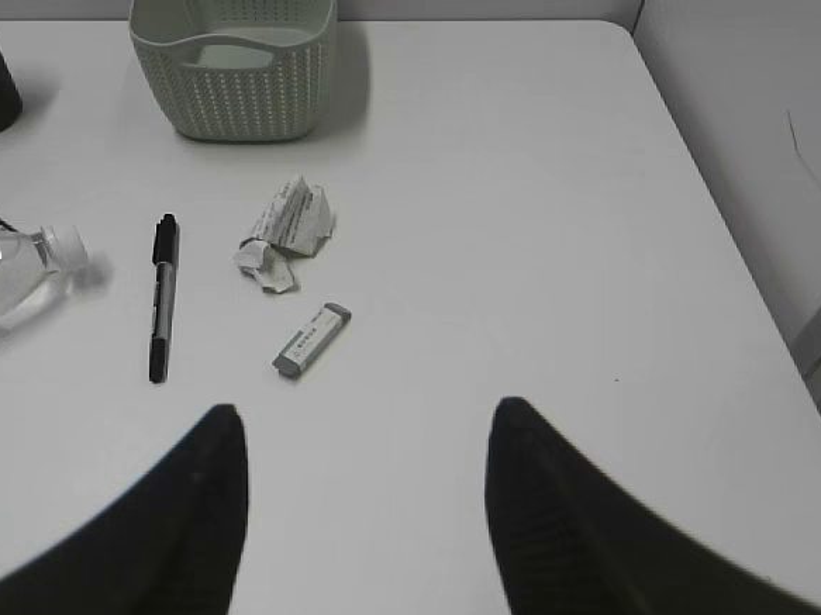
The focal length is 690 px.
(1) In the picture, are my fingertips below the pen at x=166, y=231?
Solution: yes
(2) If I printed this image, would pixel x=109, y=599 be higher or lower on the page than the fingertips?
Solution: lower
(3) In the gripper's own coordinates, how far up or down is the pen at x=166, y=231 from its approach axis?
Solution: 2.9 in down
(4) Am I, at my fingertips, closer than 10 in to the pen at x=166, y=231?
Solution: no
